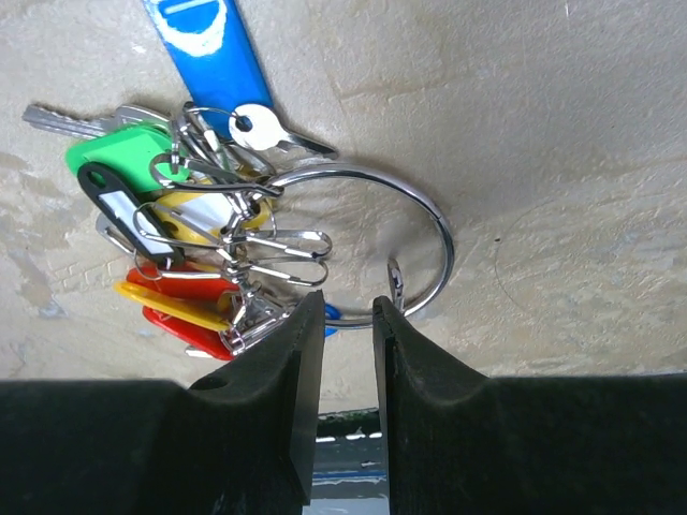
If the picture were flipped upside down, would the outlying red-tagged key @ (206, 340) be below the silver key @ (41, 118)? no
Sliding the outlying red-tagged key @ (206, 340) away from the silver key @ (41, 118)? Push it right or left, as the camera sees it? right
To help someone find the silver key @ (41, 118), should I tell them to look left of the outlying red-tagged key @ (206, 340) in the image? yes
